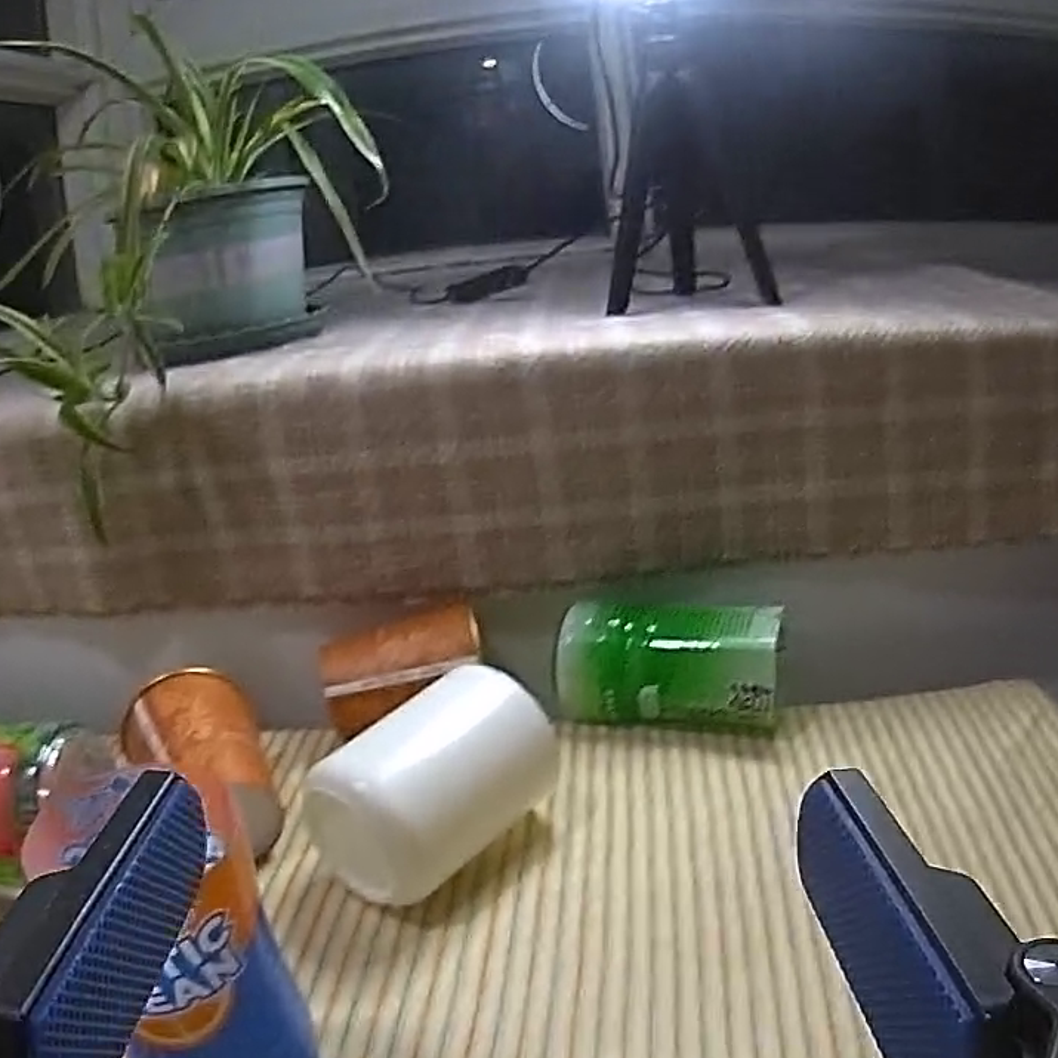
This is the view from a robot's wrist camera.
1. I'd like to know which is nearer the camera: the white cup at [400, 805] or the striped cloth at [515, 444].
The white cup
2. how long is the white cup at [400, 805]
~0.111 m
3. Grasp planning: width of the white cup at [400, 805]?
~0.066 m
